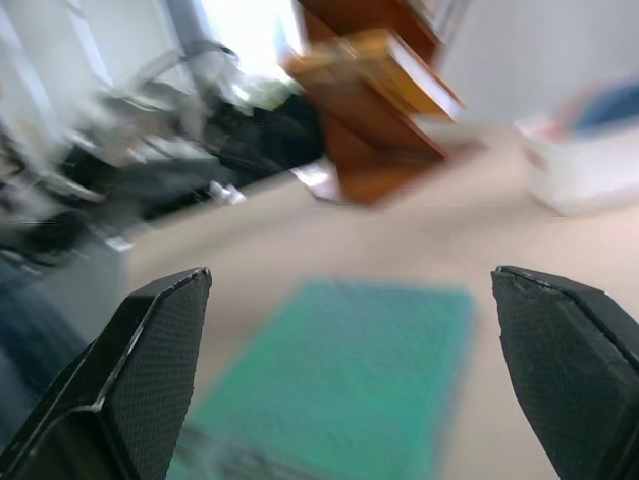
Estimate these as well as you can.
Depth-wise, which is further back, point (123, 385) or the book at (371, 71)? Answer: book at (371, 71)
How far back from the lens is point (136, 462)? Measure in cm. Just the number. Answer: 6.2
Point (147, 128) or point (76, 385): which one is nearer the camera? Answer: point (76, 385)
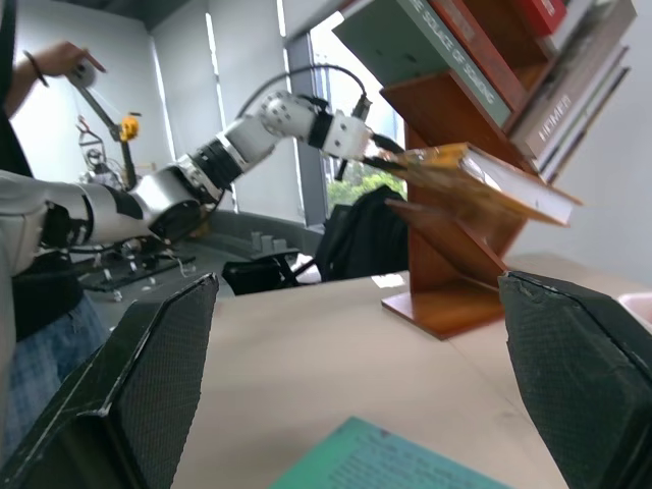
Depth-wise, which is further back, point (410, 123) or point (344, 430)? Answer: point (410, 123)
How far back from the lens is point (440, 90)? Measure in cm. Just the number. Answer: 41.4
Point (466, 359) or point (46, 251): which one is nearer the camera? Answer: point (46, 251)
